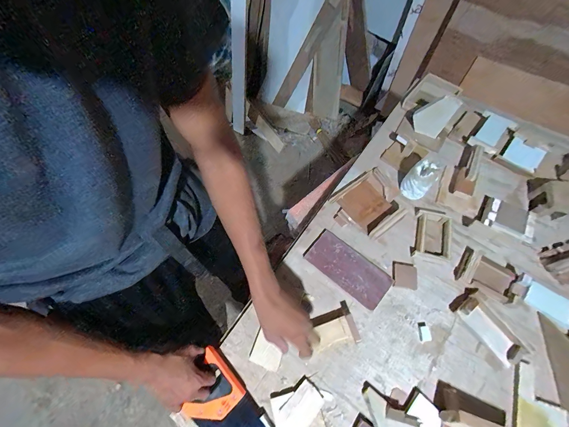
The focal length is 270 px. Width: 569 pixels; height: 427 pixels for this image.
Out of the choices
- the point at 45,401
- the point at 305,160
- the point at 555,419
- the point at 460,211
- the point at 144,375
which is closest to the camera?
the point at 144,375

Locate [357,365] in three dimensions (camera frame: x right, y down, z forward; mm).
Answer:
(153, 319, 565)

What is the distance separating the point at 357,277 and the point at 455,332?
0.748ft

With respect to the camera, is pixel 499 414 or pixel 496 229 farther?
pixel 496 229

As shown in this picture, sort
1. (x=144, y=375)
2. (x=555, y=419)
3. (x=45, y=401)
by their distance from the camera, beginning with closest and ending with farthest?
1. (x=144, y=375)
2. (x=555, y=419)
3. (x=45, y=401)

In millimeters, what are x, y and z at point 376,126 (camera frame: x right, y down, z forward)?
(584, -551, 1708)

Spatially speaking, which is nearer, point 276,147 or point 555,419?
point 555,419

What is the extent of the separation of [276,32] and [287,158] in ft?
2.596

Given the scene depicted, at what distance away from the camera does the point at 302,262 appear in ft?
2.184

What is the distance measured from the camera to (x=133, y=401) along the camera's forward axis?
117.3 centimetres

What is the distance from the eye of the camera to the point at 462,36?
135.6 centimetres

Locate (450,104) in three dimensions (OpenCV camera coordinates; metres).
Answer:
(0.410, -0.269, 0.665)

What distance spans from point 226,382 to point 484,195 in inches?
29.23

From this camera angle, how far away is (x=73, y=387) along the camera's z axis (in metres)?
1.193

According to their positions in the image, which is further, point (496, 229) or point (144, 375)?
point (496, 229)

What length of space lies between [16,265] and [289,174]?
154.0cm

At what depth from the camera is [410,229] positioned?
67.1cm

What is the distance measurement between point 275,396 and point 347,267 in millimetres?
307

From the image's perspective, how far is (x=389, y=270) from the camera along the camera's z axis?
0.634 m

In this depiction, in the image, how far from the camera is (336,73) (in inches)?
67.98

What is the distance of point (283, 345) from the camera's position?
50.4cm

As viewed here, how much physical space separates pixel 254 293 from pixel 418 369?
38.7 centimetres

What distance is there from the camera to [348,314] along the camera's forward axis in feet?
1.852
